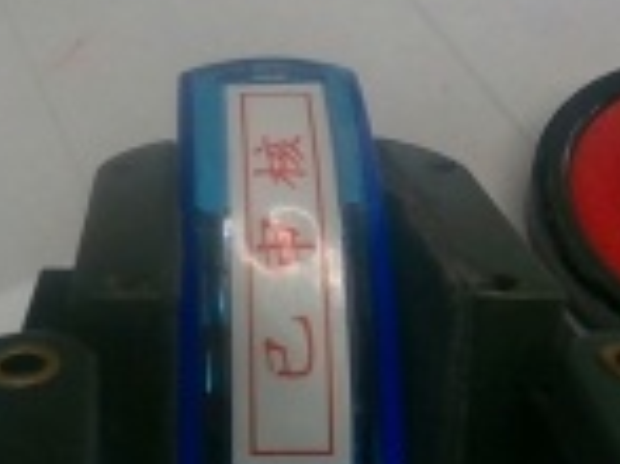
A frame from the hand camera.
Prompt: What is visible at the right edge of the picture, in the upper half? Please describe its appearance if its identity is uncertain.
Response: A round red object with a black rim

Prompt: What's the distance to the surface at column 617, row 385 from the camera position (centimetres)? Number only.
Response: 7.2

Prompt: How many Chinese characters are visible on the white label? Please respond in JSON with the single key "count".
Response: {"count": 3}

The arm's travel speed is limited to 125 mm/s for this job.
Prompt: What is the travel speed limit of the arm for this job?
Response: 125 mm/s

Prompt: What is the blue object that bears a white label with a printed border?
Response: A stamp

